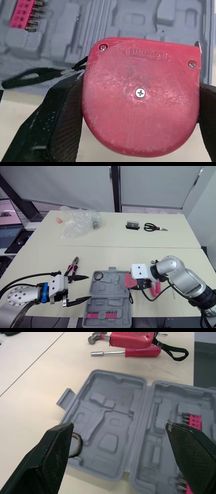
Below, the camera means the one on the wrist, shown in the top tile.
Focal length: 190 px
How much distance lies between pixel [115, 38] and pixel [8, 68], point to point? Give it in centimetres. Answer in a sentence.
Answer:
The direct distance between pixel [115, 38] and pixel [8, 68] works out to 14.4cm.
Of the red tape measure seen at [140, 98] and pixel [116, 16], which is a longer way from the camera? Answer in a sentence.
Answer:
Of the red tape measure seen at [140, 98] and pixel [116, 16], the more distant from the viewpoint is pixel [116, 16].
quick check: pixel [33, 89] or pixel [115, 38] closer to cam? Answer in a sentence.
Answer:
Looking at pixel [33, 89] and pixel [115, 38], the camera sits closer to pixel [115, 38].
